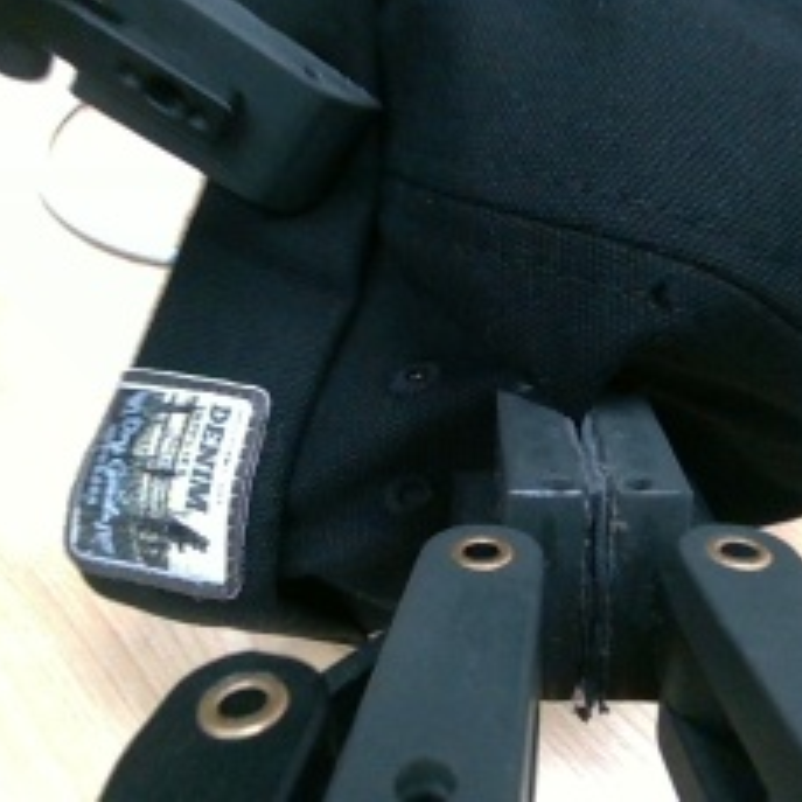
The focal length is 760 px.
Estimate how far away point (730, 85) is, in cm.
8.6
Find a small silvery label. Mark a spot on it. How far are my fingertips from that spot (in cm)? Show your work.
Where the fingertips would meet: at (556, 425), depth ≈ 11.2 cm
Small silvery label: at (159, 502), depth ≈ 11.6 cm
Ahead = object depth − fingertip depth = 11.6 − 11.2 = 0.4 cm
Right of the fingertips ≈ -6.0 cm
Down from the fingertips ≈ 1.2 cm
Distance = √(ahead² + right² + down²) = √(0.4² + (-6.0)² + 1.2²) = 6.1 cm
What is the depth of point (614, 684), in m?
0.081
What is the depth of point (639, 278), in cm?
8.6
